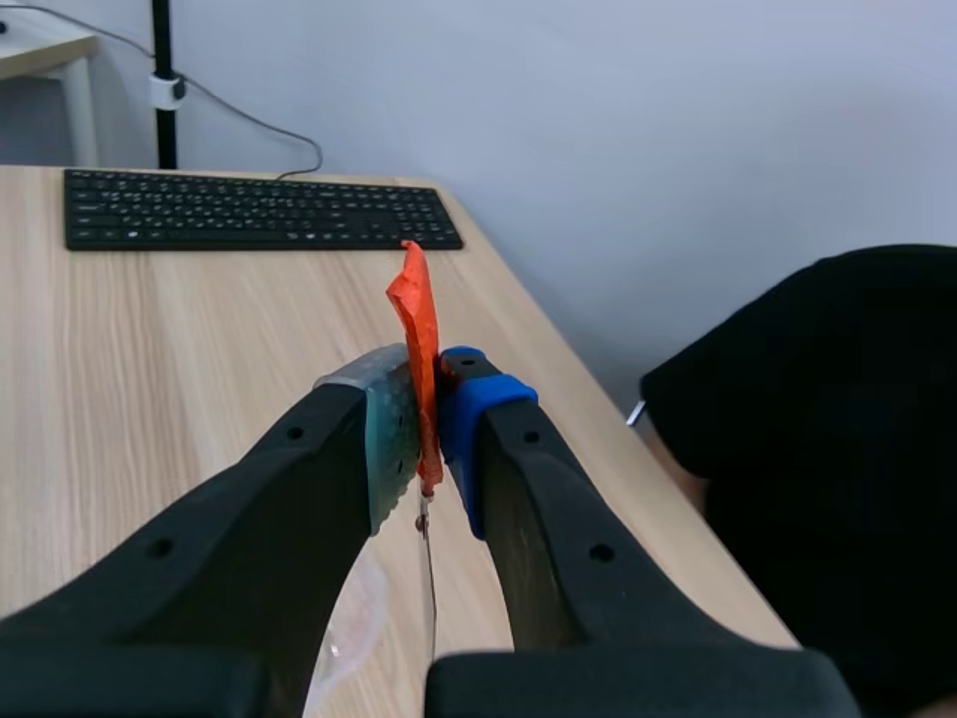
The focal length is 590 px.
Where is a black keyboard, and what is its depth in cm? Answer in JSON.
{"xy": [114, 210], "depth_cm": 57.3}
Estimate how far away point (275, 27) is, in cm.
76.3
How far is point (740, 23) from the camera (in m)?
0.65
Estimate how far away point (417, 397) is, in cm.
12.0
